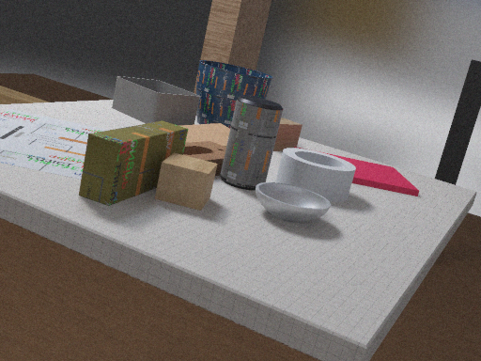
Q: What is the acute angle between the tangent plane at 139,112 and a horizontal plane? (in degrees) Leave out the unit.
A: 90
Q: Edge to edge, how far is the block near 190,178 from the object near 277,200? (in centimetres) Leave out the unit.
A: 5.4
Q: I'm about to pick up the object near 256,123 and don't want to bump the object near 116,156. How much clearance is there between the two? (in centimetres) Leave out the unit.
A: 7.1
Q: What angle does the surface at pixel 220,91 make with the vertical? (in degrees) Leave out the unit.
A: 7
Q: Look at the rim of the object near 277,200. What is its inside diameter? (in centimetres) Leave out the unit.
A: 9.0
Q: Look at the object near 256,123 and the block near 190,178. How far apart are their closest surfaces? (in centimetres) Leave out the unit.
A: 8.0
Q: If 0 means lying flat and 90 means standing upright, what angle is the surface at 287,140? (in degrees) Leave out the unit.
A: 90
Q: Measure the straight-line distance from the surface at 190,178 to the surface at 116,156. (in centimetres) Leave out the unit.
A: 10.0
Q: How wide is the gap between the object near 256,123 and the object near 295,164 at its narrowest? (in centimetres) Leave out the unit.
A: 3.4
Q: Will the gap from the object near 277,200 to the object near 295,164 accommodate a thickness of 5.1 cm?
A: Yes.
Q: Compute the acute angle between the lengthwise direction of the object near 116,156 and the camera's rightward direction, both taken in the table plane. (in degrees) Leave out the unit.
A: 69
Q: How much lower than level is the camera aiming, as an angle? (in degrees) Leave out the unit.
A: 15
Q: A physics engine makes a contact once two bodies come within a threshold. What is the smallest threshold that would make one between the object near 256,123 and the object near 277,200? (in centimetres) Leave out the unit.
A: 4.7
